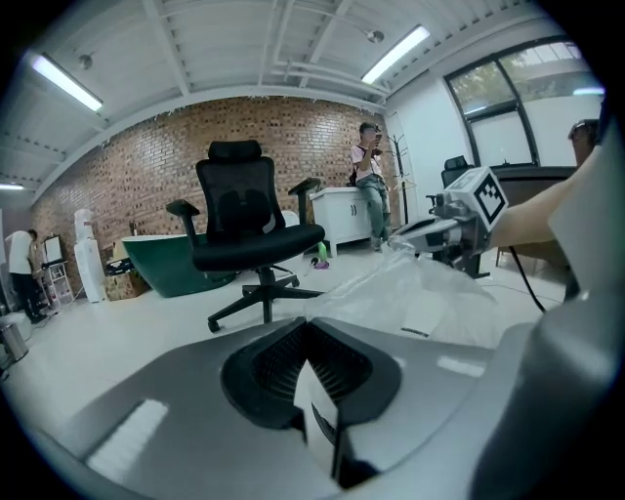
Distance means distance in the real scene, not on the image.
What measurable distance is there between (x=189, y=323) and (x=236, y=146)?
1205mm

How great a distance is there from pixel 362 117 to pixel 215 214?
3.018 m

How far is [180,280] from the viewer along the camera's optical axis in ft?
3.563

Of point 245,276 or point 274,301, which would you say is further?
point 245,276

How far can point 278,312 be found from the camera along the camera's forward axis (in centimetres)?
80.7

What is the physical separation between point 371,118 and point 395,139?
617mm

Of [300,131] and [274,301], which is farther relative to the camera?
[300,131]

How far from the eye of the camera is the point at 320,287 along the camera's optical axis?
1.050m

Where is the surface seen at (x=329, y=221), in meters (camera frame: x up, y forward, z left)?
(0.315, 1.656, -0.246)

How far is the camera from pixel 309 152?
189.7 centimetres

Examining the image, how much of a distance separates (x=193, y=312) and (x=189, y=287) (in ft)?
1.380

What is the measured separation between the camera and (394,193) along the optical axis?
2.436m

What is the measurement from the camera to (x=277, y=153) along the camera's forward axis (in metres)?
1.766

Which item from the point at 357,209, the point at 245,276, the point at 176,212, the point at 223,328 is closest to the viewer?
the point at 176,212

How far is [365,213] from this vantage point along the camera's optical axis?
1749 mm

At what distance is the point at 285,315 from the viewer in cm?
76.2

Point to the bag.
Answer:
[421,298]

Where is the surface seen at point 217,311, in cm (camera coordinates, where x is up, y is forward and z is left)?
(-42.2, 86.3, 61.1)
